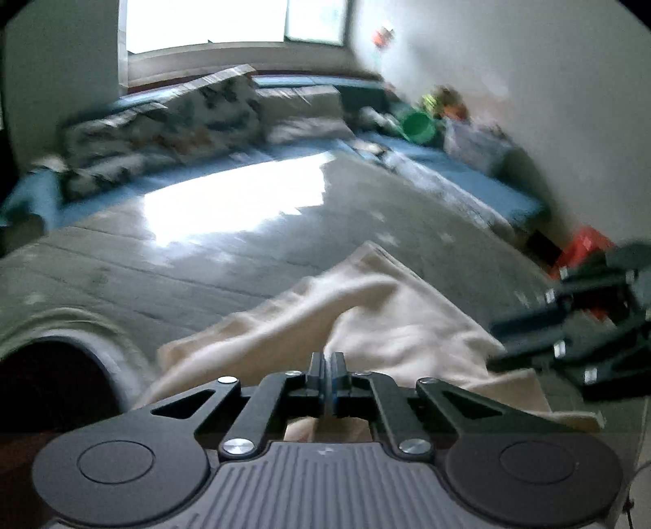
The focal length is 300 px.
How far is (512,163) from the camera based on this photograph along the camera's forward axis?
64.23 inches

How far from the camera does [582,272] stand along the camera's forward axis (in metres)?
0.154

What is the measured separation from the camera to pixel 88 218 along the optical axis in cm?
35.2

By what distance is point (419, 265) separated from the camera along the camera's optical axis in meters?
0.331

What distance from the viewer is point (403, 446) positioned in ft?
0.195

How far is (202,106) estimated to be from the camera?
1.364 m

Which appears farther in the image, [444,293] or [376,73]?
[376,73]

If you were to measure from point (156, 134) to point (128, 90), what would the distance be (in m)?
0.618

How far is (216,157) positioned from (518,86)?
6.282 ft

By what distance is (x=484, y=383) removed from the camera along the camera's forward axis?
0.175 metres

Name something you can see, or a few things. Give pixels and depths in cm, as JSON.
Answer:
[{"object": "grey star-quilted worktop", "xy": [244, 261], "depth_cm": 30.9}, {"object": "green bucket", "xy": [417, 126], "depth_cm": 184.2}]

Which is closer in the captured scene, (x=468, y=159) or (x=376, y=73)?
(x=468, y=159)

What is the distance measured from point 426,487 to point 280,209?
0.383 metres

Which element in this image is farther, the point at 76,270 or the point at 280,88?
the point at 280,88

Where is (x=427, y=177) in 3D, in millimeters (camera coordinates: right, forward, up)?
(521, 1449, 565)

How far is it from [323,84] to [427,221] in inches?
76.83

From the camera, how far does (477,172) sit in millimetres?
1612

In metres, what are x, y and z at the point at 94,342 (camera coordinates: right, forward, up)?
(-0.211, 0.211, -0.051)
